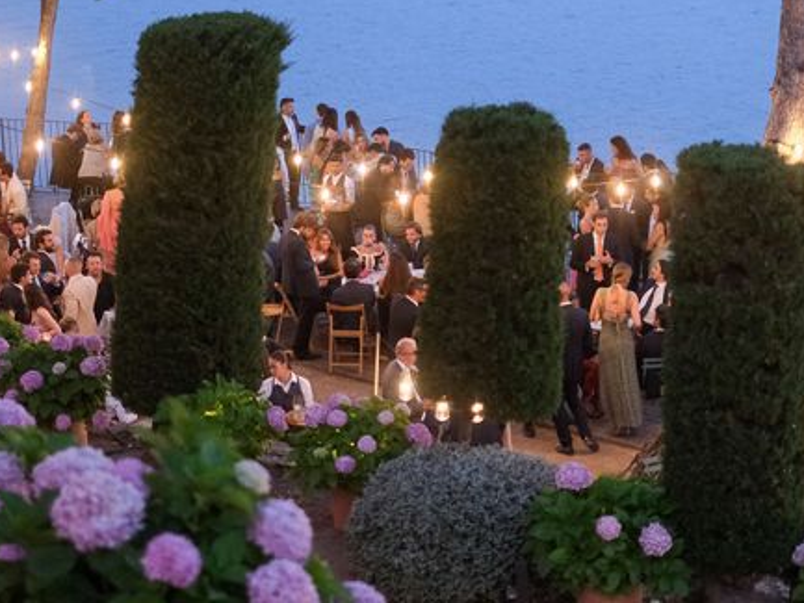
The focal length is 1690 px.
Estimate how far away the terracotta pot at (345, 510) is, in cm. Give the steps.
Edge pixels: (347, 489), (335, 530)
Actual span ≈ 24.2 cm
Span in pixels = √((347 - 335)² + (530 - 489)²) = 43 px
Distance from the camera = focal length × actual span / span in pixels = 1690 × 24.2 / 43 = 951.1 cm
